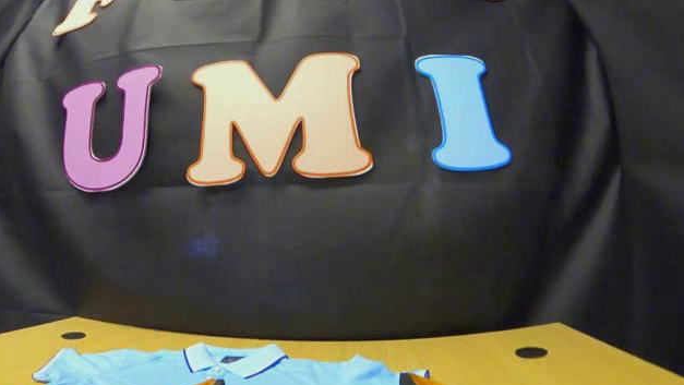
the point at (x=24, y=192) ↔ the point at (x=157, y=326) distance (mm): 529
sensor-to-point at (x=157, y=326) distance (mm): 607
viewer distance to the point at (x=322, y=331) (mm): 618
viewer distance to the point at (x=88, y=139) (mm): 628
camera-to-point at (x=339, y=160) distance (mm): 657
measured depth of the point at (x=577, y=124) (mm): 677
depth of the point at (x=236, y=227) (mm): 630
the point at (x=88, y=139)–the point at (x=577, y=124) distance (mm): 1123
